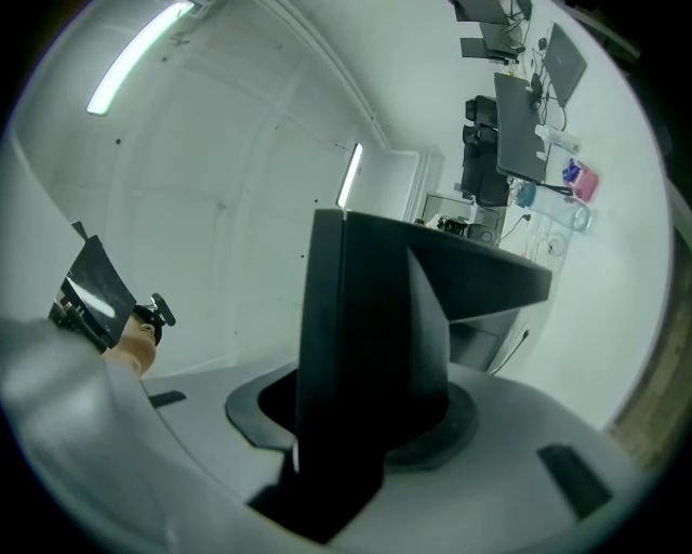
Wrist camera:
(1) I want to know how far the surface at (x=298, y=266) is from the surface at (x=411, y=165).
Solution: 3.35 metres
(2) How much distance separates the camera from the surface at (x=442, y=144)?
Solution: 2.62 metres
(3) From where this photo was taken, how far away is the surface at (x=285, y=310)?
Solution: 3.13 metres
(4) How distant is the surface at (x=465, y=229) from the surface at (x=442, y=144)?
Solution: 2.18 metres
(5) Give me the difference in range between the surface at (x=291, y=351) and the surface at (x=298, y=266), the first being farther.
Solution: 0.58 metres
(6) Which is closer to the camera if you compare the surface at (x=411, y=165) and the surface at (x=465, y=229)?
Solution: the surface at (x=465, y=229)
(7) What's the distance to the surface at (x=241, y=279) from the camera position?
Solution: 2.16 metres
